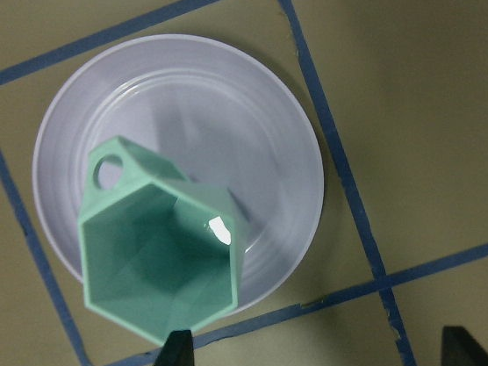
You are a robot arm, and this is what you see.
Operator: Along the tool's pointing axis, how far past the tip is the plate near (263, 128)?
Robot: Approximately 14 centimeters.
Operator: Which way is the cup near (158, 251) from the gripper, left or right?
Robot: Left.
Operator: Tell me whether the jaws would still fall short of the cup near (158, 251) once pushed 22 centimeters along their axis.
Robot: No.
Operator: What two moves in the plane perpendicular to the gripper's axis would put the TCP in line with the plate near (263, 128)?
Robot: Left by 3 centimeters; up by 9 centimeters.
